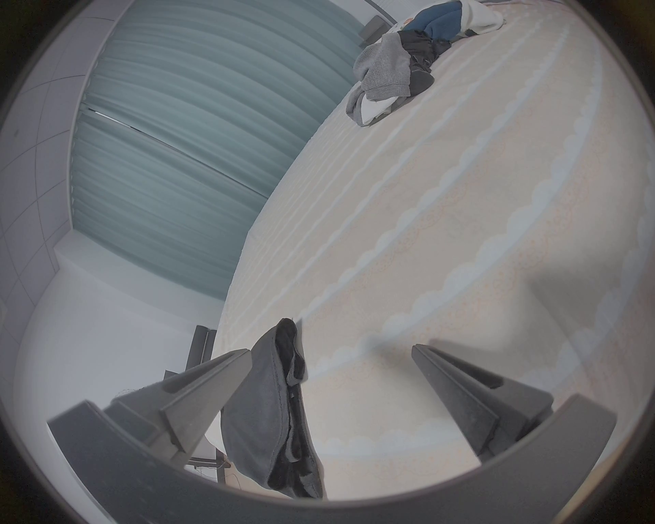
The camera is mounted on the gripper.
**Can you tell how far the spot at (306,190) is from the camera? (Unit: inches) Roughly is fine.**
19

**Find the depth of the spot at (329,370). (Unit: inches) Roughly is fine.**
6

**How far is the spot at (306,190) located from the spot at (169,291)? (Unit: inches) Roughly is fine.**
93

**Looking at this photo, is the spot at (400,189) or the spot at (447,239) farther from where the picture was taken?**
spot at (400,189)

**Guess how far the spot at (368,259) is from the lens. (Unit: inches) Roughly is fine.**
7

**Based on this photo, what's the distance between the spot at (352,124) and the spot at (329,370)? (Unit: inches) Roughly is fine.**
22

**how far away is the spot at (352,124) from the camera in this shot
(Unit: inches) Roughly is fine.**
17

